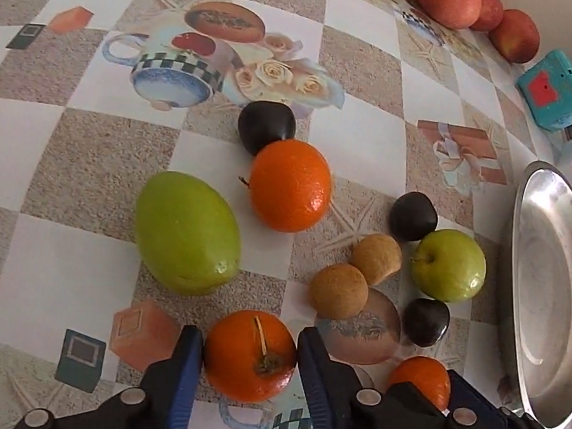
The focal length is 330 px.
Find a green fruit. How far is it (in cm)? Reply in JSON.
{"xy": [185, 227], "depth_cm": 11.2}
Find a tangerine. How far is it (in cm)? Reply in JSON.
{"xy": [251, 350], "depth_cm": 11.1}
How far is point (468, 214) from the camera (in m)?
0.19
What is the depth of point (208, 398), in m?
0.13
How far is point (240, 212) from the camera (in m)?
0.15
